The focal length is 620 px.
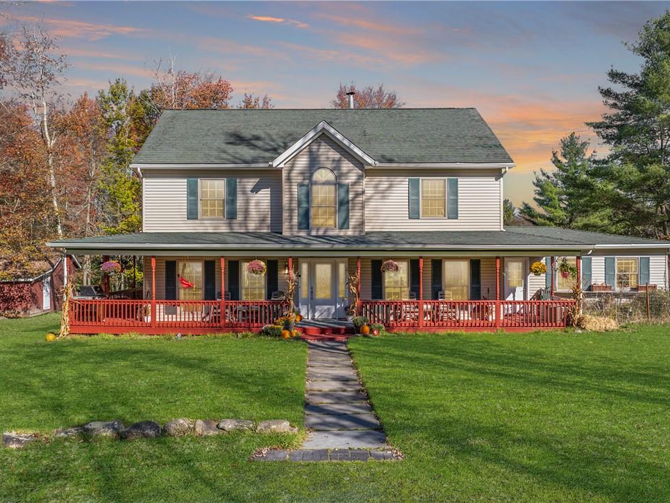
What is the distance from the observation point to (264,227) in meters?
23.4

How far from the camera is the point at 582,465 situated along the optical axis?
7.48m

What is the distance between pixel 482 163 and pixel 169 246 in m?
11.4

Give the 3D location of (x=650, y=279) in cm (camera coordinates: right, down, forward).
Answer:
(1442, 128, 2796)

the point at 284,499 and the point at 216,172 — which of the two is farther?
the point at 216,172

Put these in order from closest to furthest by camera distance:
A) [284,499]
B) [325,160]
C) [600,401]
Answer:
[284,499] → [600,401] → [325,160]

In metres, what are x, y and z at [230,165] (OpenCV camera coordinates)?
(-3.83, -3.13, 22.78)

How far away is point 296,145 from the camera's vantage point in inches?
859

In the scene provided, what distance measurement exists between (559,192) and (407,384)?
117ft

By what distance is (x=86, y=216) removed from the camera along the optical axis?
39125 mm

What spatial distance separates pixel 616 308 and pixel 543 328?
4275mm

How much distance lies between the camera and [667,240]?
105 feet

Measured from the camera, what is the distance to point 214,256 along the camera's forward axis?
2133cm

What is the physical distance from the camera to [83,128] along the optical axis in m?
41.8

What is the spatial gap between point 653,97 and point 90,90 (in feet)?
121

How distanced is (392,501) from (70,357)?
1189 cm

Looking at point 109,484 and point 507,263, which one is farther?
point 507,263

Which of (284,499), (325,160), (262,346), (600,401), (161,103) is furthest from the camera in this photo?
(161,103)

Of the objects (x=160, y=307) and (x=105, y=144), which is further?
(x=105, y=144)

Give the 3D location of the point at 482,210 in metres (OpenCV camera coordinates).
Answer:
(5.55, -1.56, 23.24)

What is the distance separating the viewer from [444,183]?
23.1m

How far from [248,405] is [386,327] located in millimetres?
10812

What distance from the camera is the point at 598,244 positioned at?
26.0 m
